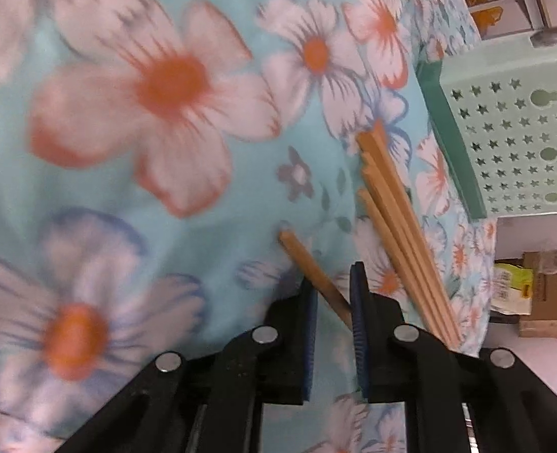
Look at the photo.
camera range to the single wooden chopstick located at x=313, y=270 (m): 0.11
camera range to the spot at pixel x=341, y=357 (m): 0.12
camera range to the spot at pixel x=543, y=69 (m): 0.13
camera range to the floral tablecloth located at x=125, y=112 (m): 0.07
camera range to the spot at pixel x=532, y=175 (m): 0.20
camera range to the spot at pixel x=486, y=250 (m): 0.32
